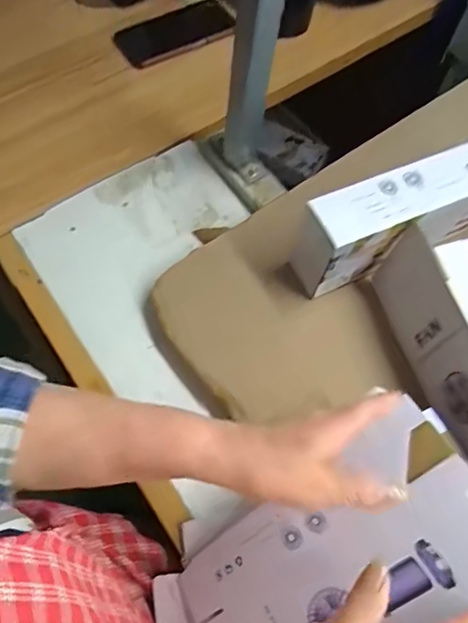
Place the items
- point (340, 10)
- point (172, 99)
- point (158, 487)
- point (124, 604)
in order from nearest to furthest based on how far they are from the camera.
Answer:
point (124, 604), point (158, 487), point (172, 99), point (340, 10)

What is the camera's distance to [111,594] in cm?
33.0

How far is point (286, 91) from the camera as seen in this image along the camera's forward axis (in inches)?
28.91

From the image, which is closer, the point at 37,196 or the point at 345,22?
the point at 37,196

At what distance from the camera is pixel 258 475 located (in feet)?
0.96

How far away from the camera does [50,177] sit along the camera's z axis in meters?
0.62

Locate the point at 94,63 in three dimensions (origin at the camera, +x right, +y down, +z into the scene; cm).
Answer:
(-19.3, -33.5, 72.7)

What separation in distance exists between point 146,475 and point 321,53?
664 mm

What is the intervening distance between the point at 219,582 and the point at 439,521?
0.18 meters

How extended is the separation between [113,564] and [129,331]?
0.25 metres

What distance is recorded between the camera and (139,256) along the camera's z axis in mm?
583

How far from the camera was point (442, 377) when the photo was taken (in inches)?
18.14

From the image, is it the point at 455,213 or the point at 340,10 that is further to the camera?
the point at 340,10

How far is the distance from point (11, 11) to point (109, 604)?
31.60 inches

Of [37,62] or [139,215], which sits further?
[37,62]

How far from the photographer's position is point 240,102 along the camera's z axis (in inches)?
21.38

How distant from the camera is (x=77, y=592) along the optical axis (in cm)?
26.1

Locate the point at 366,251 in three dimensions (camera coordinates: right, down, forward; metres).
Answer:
(0.118, -0.052, 0.485)

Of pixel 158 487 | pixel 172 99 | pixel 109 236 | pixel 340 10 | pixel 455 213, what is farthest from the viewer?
pixel 340 10

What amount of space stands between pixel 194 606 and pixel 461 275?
35.6 centimetres

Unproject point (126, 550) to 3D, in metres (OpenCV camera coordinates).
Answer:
(-0.099, 0.220, 0.445)

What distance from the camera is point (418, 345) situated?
1.597 ft

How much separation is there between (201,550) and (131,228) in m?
0.36
